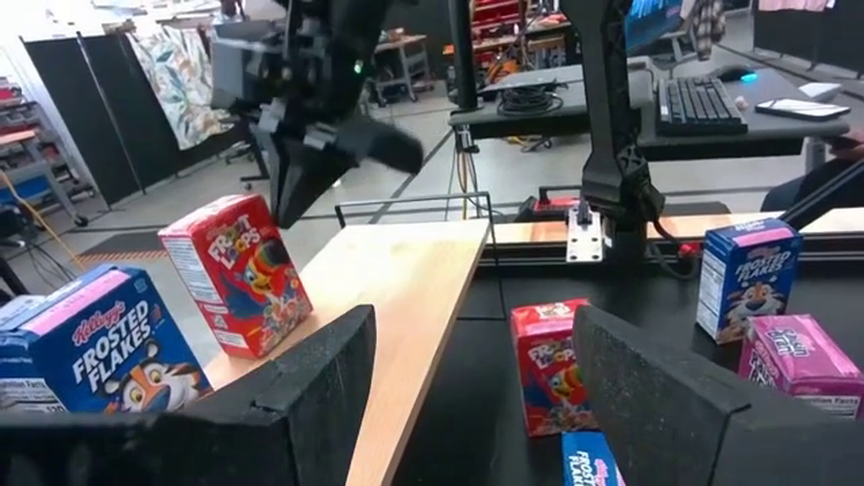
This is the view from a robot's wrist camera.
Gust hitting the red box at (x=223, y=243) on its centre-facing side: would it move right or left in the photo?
left
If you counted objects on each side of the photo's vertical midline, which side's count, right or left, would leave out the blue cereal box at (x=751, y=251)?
left
